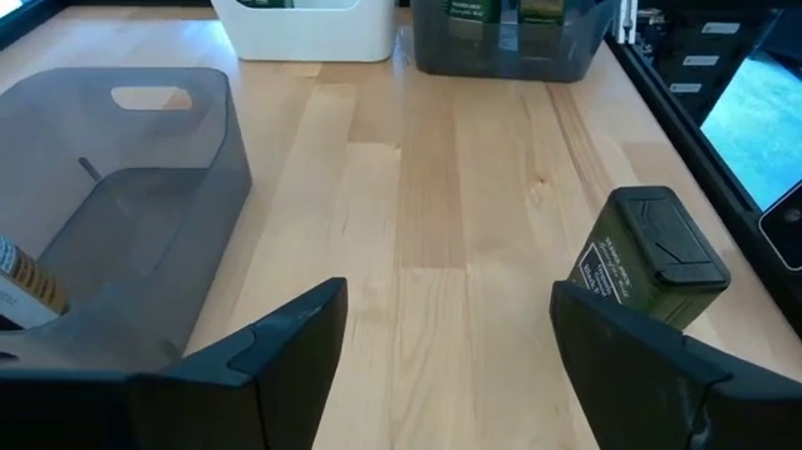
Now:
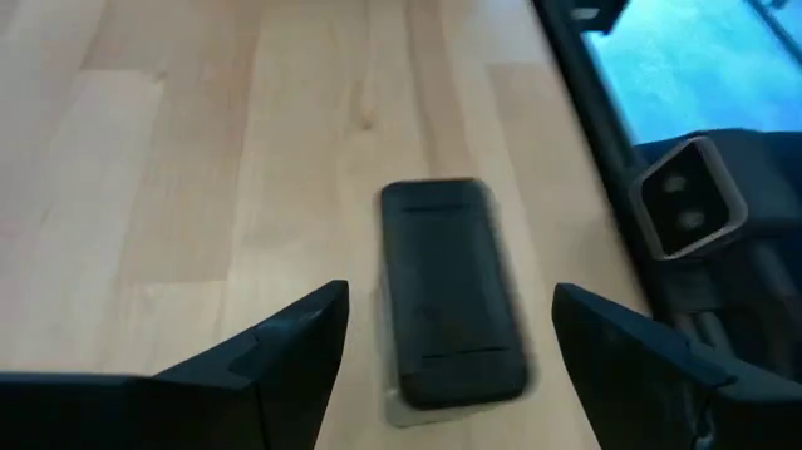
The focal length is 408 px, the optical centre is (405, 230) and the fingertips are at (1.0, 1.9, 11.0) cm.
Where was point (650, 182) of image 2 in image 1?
[769, 217]
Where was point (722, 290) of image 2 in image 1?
out of view
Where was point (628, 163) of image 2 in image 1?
[746, 208]
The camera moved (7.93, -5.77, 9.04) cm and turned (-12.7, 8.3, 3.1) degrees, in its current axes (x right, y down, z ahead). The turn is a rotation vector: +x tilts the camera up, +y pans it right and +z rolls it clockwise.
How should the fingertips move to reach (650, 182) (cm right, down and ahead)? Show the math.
Same point in image 1: (769, 217)
Lens distortion: small
With the camera's turn undone = (769, 217) rotated by (12.7, -8.3, -3.1) degrees = (681, 114)
Shift in y = 114 - 182 = -68 px
Pixels from centre = 114 - 230 = -116 px
Depth = (focal length * move down - pixels from centre * move ahead) / shift = (408 * (-5.77) - (-116) * 9.04) / (-68) = (-2354.16 - (-1048.64)) / (-68) = -1305.52 / (-68) = 19.2 cm
Right of the camera = (x - centre x) * depth / focal length = (650 - 405) * 19.2 / 408 = 11.5 cm
Down from the camera = (y - centre y) * depth / focal length = (182 - 230) * 19.2 / 408 = -2.3 cm
From the fingertips = (right, down, depth) - fingertips = (11.5, -2.3, 19.2) - (1.0, 1.9, 11.0) = (10.5, -4.2, 8.2) cm
Is that point where the fingertips would close? no
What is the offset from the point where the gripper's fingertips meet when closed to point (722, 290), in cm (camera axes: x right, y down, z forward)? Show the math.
Same point in image 1: out of view, so can't triangulate
Estimated depth ~ 16.9 cm
Right of the camera ~ 13.3 cm
Down from the camera ~ 2.5 cm
From the fingertips = (right, down, depth) - fingertips = (13.3, 2.5, 16.9) - (1.0, 1.9, 11.0) = (12.3, 0.6, 5.9) cm
Is that point where the fingertips would close? no
